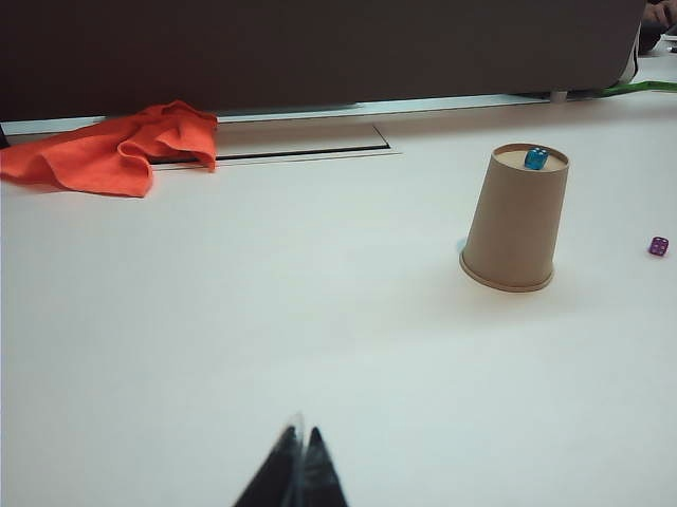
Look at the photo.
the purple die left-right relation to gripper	right
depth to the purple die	40.1 cm
